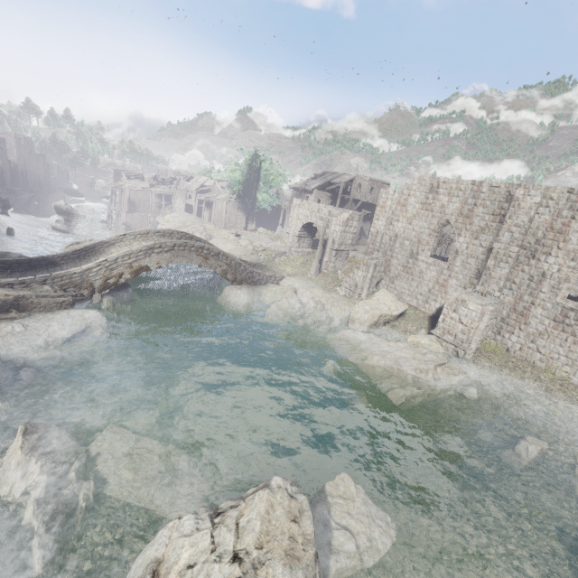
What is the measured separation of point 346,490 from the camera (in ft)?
27.7

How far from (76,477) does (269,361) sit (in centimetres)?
983

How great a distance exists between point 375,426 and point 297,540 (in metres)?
8.57

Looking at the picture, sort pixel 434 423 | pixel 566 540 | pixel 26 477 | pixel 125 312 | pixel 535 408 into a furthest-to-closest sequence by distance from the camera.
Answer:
pixel 125 312 > pixel 535 408 > pixel 434 423 > pixel 566 540 > pixel 26 477

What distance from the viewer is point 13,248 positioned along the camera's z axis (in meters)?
26.0

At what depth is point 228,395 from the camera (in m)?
13.8

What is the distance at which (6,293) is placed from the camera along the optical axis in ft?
46.0

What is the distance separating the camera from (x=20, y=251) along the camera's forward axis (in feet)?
84.8

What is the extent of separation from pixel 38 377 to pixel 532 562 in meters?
18.3

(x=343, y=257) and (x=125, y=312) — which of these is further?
(x=343, y=257)

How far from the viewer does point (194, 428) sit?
11633mm

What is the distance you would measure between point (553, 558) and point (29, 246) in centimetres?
4091

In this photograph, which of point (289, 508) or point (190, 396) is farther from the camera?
point (190, 396)

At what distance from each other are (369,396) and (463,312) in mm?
8175

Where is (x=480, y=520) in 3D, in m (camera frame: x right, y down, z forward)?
(6.33, 7.64, 9.53)

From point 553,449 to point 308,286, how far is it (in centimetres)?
1790

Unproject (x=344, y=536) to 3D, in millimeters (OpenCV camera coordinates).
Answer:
(1435, 6383, 7469)

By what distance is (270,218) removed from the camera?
5584 centimetres

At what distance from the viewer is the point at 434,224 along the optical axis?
21469 mm

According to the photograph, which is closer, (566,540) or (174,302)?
(566,540)

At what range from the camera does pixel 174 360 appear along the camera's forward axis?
51.2 ft

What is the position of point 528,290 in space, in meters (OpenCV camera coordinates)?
(14.25, 0.08, 17.17)

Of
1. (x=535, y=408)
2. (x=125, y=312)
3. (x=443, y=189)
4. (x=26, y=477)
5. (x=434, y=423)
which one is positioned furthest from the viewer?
(x=443, y=189)
